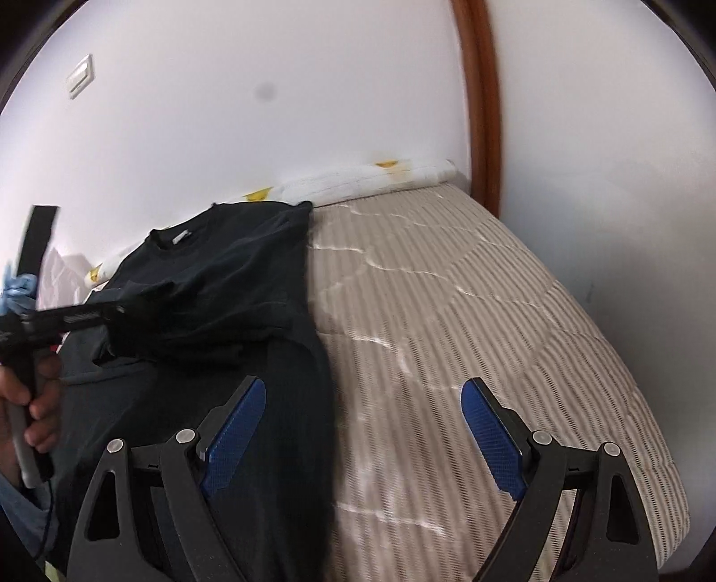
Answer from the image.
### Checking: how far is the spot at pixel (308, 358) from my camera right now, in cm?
I'd say 21.1 cm.

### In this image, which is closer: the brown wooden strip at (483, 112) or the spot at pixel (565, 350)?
The spot at pixel (565, 350) is nearer.

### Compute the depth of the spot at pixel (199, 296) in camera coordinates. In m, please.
That's 0.273 m.

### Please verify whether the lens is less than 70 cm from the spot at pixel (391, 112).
Yes.

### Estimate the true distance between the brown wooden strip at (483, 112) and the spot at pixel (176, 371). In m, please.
I get 0.621 m.

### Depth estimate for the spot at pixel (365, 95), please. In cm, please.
39.7 cm.

